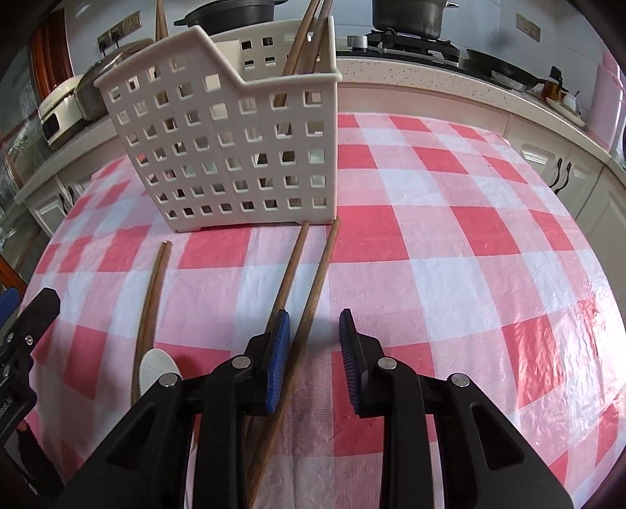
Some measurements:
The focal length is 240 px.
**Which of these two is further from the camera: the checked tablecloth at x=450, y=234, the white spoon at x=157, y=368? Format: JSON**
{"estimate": "checked tablecloth"}

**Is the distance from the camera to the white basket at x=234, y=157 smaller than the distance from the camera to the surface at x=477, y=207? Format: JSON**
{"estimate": true}

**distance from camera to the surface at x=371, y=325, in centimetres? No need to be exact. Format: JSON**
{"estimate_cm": 13}

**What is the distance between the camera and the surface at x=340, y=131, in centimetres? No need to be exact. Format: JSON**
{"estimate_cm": 28}

